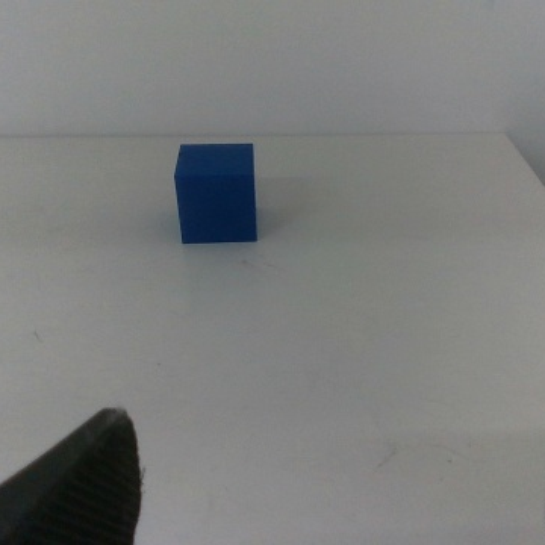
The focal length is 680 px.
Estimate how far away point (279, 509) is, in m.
0.28
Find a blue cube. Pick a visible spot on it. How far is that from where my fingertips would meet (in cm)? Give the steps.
Where the fingertips would meet: at (344, 460), depth ≈ 11.9 cm
Blue cube: at (215, 165), depth ≈ 45.2 cm
Forward = object depth − fingertip depth = 45.2 − 11.9 = 33.3 cm
Right of the fingertips ≈ -6.4 cm
Down from the fingertips ≈ -10.5 cm
Distance = √(forward² + right² + down²) = √(33.3² + (-6.4)² + (-10.5)²) = 35.5 cm
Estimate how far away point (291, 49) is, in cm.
61.1
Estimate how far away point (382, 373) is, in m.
0.36
